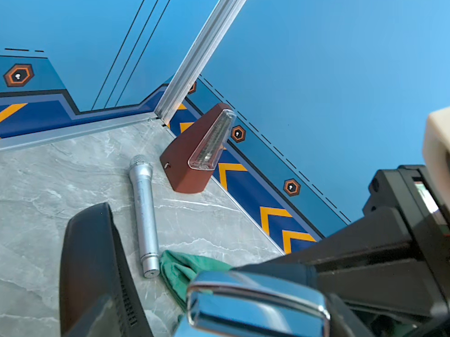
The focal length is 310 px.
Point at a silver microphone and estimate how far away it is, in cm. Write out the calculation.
Location: (142, 168)
Endpoints: (139, 154), (148, 278)
Span in the image = sqrt((148 - 139)^2 + (278 - 154)^2) = 124 px
Real span: about 22.2 cm
Depth = focal length * real span / span in the image = 310 * 22.2 / 124 = 55.5 cm
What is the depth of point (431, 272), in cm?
13.5
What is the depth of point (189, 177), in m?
0.681
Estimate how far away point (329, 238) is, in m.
0.158
